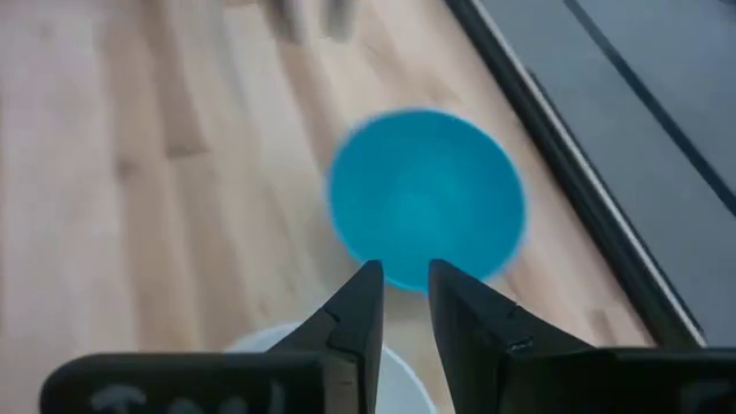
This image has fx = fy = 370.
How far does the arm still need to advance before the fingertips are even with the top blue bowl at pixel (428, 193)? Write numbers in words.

two hundred twenty-one millimetres

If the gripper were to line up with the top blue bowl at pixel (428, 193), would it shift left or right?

right

